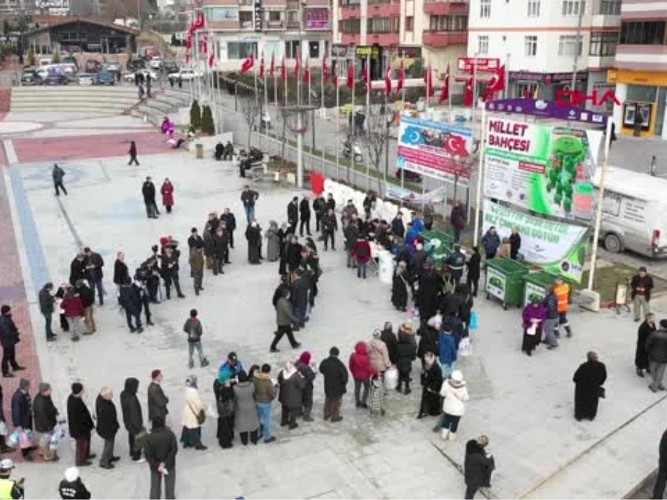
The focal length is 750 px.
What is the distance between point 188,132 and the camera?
43.0m

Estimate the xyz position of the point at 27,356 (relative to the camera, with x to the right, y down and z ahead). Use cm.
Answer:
(-631, 220, 1521)

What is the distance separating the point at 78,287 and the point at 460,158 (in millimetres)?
12403

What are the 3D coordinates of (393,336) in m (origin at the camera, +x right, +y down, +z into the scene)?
(1.07, 1.55, 13.40)

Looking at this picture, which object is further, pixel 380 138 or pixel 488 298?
pixel 380 138

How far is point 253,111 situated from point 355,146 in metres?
7.07

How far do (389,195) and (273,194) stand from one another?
5.01 m

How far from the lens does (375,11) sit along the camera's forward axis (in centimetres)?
7073

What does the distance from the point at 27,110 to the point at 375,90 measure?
27.9 meters

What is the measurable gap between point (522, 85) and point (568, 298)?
41.2 metres

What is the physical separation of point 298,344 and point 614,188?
1196cm

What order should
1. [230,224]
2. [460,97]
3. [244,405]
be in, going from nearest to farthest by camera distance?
[244,405], [230,224], [460,97]

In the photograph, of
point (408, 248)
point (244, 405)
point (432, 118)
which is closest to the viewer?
point (244, 405)

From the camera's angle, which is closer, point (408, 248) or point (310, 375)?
point (310, 375)

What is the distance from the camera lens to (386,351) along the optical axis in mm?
12940

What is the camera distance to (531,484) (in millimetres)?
11028

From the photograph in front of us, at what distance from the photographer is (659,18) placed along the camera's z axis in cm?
4213

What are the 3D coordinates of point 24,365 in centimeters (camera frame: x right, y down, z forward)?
(-622, 233, 1482)

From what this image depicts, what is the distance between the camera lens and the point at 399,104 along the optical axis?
163ft

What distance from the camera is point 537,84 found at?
54.0 metres

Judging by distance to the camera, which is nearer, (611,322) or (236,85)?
(611,322)

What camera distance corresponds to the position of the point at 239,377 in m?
11.8

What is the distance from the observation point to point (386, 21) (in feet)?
228
